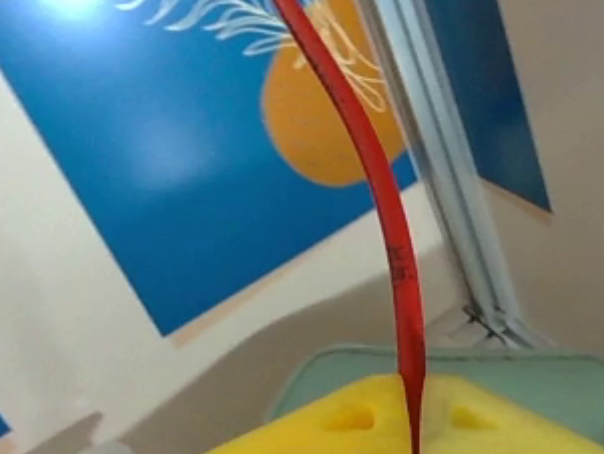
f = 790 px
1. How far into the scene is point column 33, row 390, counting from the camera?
Approximately 63.0 cm.
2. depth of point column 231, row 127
The camera is 61.1 cm from point column 231, row 127.
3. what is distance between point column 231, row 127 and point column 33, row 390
Approximately 24.4 cm.
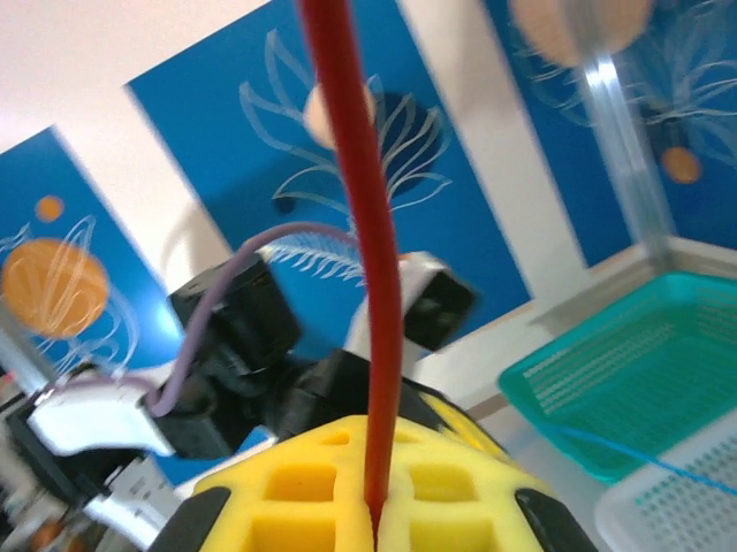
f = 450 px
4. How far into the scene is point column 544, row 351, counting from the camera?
Approximately 69.7 cm.
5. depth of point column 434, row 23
The camera is 67.4 cm from point column 434, row 23.
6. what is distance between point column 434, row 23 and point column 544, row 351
Approximately 52.5 cm.
